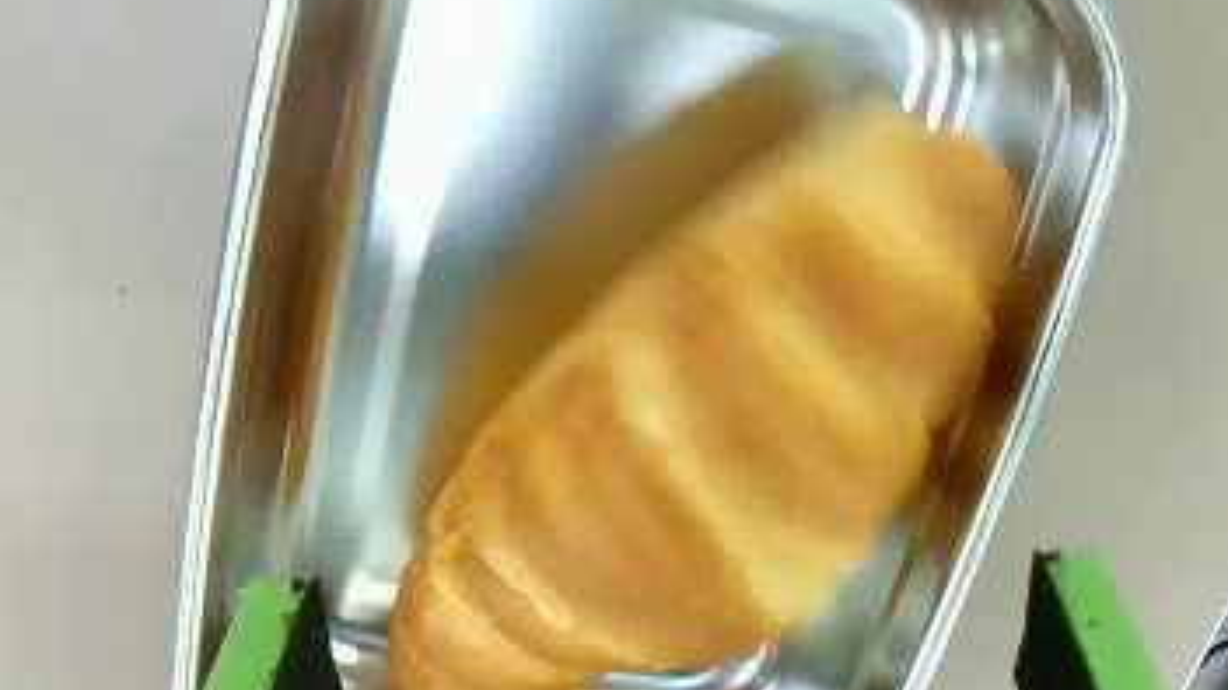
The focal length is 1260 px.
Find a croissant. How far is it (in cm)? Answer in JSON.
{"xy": [669, 495], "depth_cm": 18.6}
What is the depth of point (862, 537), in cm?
19.4
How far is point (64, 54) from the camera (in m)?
0.21
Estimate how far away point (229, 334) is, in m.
0.17
